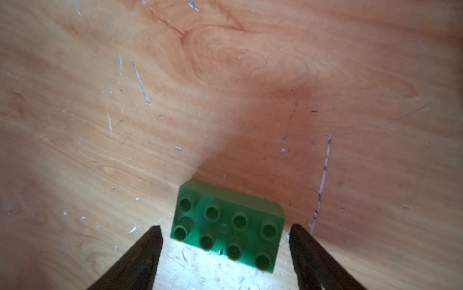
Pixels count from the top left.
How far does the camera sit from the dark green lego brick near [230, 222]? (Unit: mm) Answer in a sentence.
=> The dark green lego brick near [230, 222] sits 93 millimeters from the camera.
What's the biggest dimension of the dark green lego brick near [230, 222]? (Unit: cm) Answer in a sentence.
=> Measured along its longest side, the dark green lego brick near [230, 222] is about 6 centimeters.
